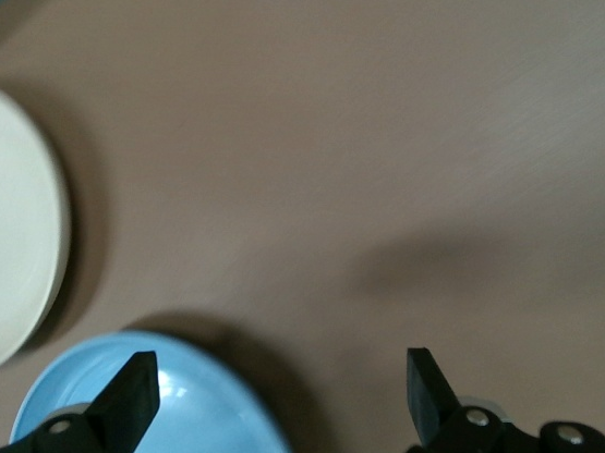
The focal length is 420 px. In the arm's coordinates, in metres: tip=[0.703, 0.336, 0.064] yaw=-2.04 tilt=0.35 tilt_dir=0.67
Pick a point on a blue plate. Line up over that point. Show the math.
Blue plate: pixel (212, 418)
Spot straight below the gripper: (327, 317)
Error right in the image: about -0.066 m
Error up in the image: about -0.059 m
Image right, in the arm's axes = (cos(yaw), sin(yaw)) = (cos(-2.04), sin(-2.04)) = (-0.452, -0.892)
Image up, in the arm's axes = (-sin(yaw), cos(yaw)) = (0.892, -0.452)
Move = error right * image right + error up * image up = -0.066 * (-0.452, -0.892) + (-0.059) * (0.892, -0.452) = (-0.023, 0.086) m
New position = tip + move = (0.703, 0.336) + (-0.023, 0.086) = (0.680, 0.422) m
Length of the move = sqrt((-0.023)^2 + 0.086^2) = 0.089 m
Lined up before moving (within 0.02 m)? 0.089 >= 0.02, so no
